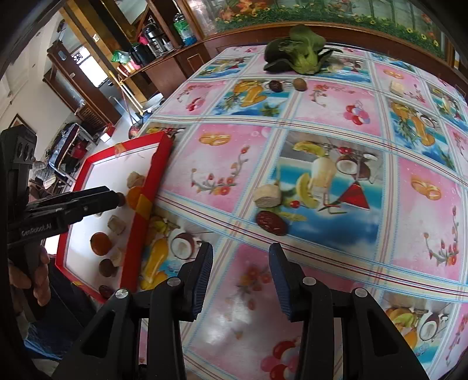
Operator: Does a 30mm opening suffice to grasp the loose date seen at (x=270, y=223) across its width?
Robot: yes
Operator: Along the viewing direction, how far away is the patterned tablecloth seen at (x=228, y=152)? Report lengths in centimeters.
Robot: 22.5cm
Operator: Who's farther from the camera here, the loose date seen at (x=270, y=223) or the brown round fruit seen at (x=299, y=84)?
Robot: the brown round fruit
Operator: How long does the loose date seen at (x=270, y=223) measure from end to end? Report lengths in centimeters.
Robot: 3.1cm
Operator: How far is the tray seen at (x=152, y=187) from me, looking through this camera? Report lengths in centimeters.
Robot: 22.1cm
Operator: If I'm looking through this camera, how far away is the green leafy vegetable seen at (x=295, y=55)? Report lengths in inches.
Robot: 9.1in
